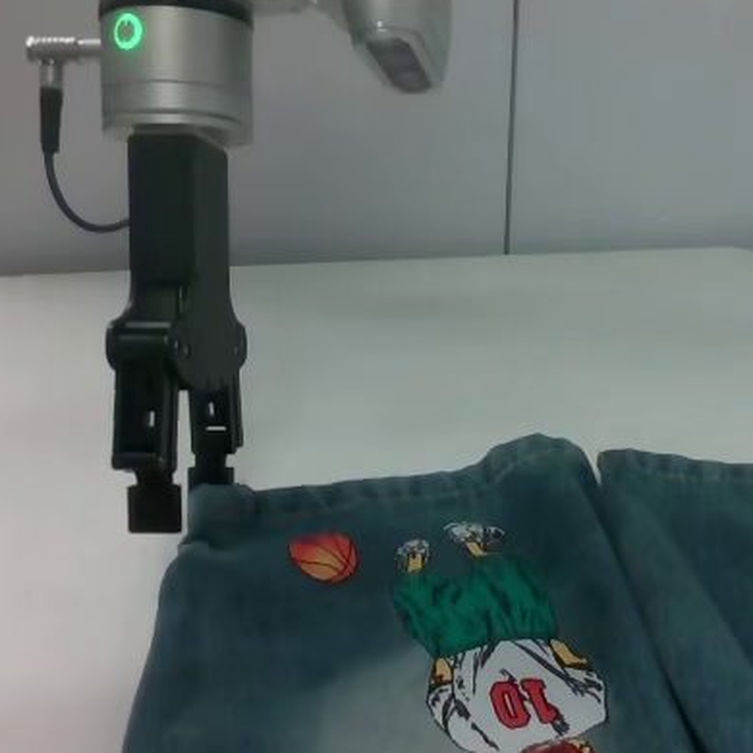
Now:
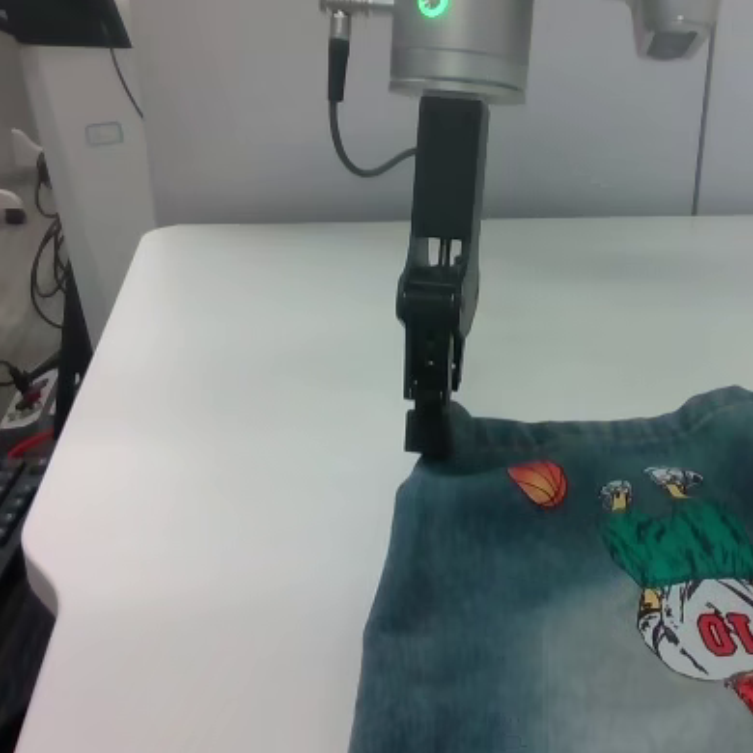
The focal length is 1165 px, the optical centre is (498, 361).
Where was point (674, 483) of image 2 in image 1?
[474, 540]
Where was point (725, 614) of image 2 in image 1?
[519, 681]
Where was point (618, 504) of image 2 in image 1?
[414, 566]
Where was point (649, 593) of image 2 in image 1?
[441, 664]
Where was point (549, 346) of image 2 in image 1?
[350, 397]
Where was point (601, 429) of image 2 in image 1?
[400, 486]
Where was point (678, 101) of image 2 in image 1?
[483, 140]
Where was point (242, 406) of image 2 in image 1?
[4, 480]
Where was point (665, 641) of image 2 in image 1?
[455, 717]
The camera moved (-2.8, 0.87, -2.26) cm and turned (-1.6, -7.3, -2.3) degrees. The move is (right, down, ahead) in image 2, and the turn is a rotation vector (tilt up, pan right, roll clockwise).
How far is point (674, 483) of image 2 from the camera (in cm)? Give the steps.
In image 1: (474, 540)
Lens distortion: small
With the camera's turn undone = (474, 540) rotated by (1.6, 7.3, 2.3) degrees = (616, 510)
Parallax in x = 616 - 674 = -58 px
Pixels from centre = 616 - 498 = 118 px
Depth = (focal length · move right - pixels from centre · move ahead) / parallax = (1165 · (-2.8) - 118 · (-2.26)) / (-58) = (-3262 - (-266.68)) / (-58) = -2995.32 / (-58) = 51.6 cm
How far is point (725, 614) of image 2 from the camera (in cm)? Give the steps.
In image 1: (519, 681)
Lens distortion: small
With the camera's turn undone = (519, 681) rotated by (1.6, 7.3, 2.3) degrees = (656, 653)
Parallax in x = 656 - 725 = -69 px
Pixels from centre = 656 - 498 = 158 px
Depth = (focal length · move right - pixels from centre · move ahead) / parallax = (1165 · (-2.8) - 158 · (-2.26)) / (-69) = (-3262 - (-357.08)) / (-69) = -2904.92 / (-69) = 42.1 cm
